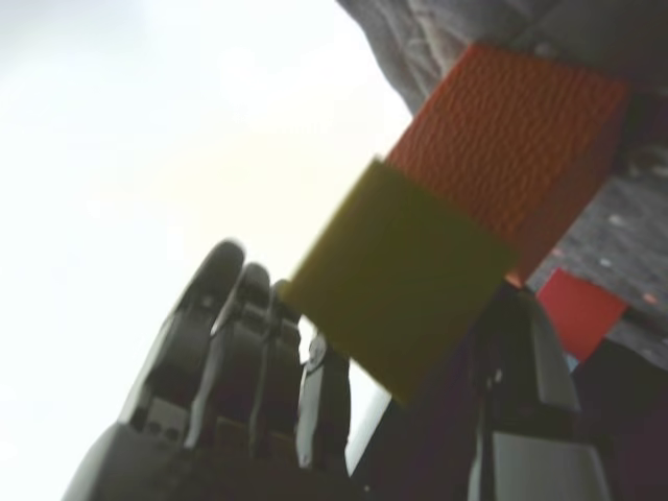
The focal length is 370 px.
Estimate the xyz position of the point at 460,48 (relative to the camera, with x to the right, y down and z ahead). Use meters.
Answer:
(0.035, -0.070, 0.104)

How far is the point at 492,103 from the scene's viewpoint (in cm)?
9.4

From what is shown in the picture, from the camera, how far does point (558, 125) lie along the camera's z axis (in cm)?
8.6

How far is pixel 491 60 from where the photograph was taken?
0.310ft

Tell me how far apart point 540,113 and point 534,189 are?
20 mm

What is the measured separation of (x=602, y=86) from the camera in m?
0.083

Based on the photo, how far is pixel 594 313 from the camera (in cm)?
24.1

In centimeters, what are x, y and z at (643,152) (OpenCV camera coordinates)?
(8.4, -3.7, 9.7)

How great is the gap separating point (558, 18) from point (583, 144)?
0.092 feet

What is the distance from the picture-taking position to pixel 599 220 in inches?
5.86

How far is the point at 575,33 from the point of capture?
77mm

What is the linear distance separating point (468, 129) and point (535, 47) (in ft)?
0.082

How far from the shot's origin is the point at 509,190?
0.292ft

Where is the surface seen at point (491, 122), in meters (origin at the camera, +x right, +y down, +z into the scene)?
(0.039, -0.042, 0.093)

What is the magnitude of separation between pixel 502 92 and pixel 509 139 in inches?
0.53

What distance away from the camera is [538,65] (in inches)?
3.51

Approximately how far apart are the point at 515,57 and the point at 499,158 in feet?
0.091
